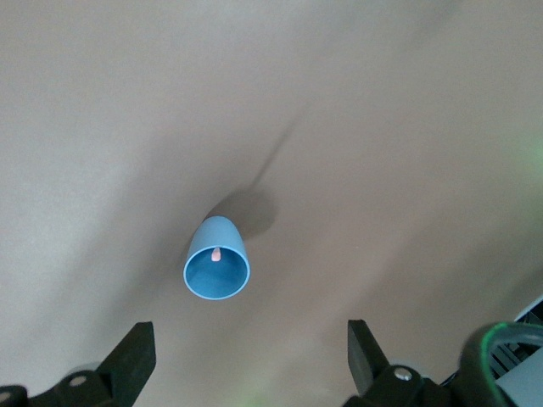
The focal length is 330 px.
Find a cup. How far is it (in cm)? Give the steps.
Pixel: (215, 270)
Endpoints: (216, 215), (216, 299)
Size in the image = 299 - 215 = 84 px
Actual size ≈ 11.6 cm
Distance = focal length · actual size / size in the image = 330 · 11.6 / 84 = 45.6 cm
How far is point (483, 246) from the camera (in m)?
0.576
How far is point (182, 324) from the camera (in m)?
0.541
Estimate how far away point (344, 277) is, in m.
0.555
